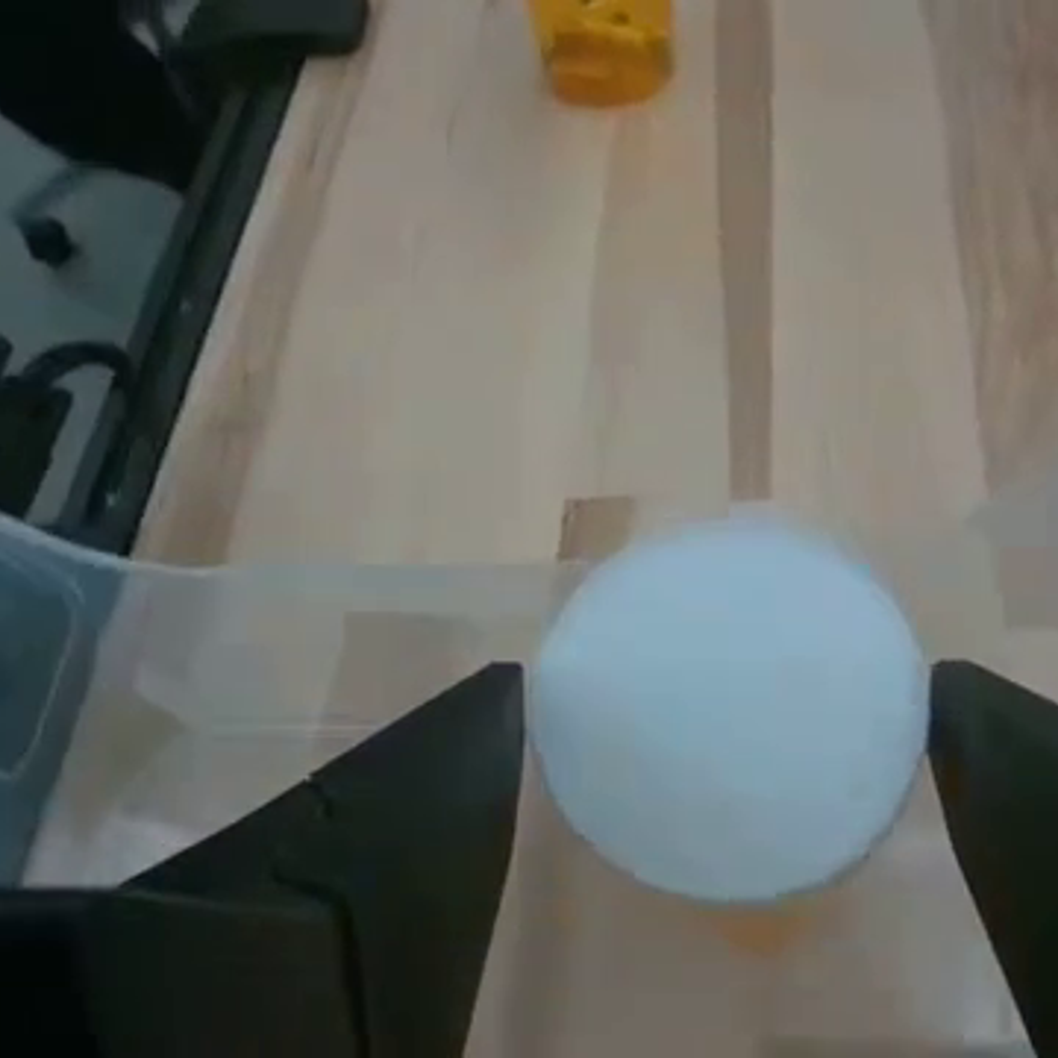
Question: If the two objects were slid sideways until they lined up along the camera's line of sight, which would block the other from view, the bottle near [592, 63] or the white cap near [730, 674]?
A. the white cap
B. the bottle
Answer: A

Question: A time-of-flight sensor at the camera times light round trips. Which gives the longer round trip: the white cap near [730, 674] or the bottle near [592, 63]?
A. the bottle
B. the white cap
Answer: A

